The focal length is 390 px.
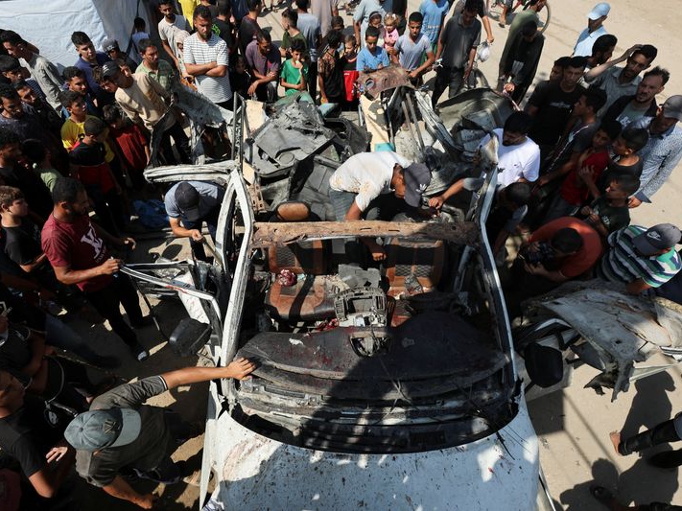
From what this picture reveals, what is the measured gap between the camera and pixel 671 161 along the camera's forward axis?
4.17 meters

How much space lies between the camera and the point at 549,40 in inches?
416

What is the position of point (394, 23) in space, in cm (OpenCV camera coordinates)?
(88, -382, 642)

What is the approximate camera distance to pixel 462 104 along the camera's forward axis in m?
5.83

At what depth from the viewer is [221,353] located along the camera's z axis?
2615 mm

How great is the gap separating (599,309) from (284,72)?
5725 millimetres

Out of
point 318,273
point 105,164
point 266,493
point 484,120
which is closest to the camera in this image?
point 266,493

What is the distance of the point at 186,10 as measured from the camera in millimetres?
8345

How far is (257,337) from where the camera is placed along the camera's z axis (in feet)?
8.68

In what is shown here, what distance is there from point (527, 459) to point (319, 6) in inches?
318

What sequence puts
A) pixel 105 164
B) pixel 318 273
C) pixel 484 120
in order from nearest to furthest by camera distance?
pixel 318 273
pixel 105 164
pixel 484 120

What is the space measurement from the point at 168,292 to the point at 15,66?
397cm

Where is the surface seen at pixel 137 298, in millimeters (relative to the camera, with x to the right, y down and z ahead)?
(-2160, 459, 4089)

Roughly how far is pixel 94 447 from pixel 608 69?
272 inches

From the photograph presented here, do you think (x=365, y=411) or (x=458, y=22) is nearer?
(x=365, y=411)

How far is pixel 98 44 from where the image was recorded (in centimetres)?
709

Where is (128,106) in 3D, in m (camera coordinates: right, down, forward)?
(-2.75, -1.92, 4.98)

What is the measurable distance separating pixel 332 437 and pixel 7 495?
1.95m

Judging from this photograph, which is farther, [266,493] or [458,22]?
[458,22]

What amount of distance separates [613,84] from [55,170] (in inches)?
268

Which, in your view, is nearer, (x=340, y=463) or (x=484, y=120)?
(x=340, y=463)

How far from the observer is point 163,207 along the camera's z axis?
5.41 meters

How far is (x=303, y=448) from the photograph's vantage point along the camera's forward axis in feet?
7.29
